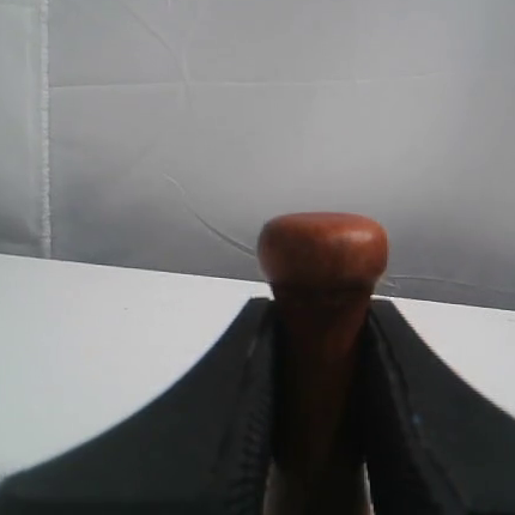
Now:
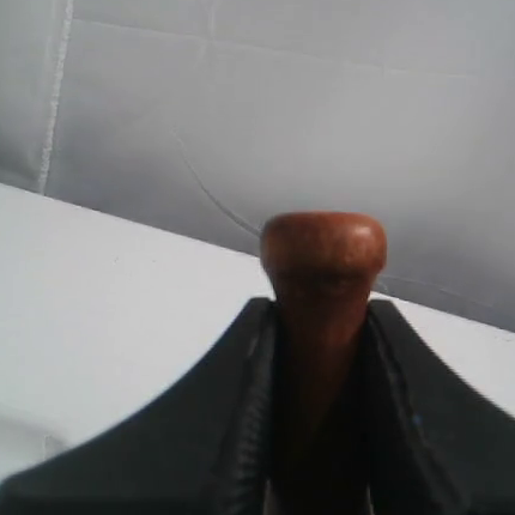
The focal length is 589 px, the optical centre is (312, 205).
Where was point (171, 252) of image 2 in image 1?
[180, 292]
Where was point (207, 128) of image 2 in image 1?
[196, 167]
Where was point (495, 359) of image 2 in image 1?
[513, 342]
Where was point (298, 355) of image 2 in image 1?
on the gripper
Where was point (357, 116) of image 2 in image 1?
[337, 129]
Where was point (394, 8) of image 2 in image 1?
[352, 20]
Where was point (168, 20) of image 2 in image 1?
[139, 72]
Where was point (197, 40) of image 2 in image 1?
[170, 85]
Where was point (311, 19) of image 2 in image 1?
[275, 45]
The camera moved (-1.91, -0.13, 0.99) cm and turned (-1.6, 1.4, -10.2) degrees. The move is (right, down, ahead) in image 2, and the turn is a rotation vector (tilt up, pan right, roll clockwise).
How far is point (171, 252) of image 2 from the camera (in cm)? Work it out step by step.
Match in image 1: (180, 292)
Lens distortion: small
With the camera's turn undone = (180, 292) rotated by (1.6, -1.4, 10.2) degrees = (153, 250)
Parallax in x = 153 − 171 = -18 px
Pixels from centre = 153 − 312 = -159 px
Depth = (focal length × move right − pixels from centre × move ahead) / parallax = (589 × (-1.91) − (-159) × 0.99) / (-18) = (-1124.99 − (-157.41)) / (-18) = -967.58 / (-18) = 53.8 cm
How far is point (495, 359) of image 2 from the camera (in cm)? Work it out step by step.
Match in image 1: (513, 342)
Lens distortion: small
With the camera's turn undone = (513, 342) rotated by (1.6, -1.4, 10.2) degrees = (470, 355)
Parallax in x = 470 − 495 = -25 px
Pixels from centre = 470 − 312 = 158 px
Depth = (focal length × move right − pixels from centre × move ahead) / parallax = (589 × (-1.91) − 158 × 0.99) / (-25) = (-1124.99 − 156.42) / (-25) = -1281.41 / (-25) = 51.3 cm
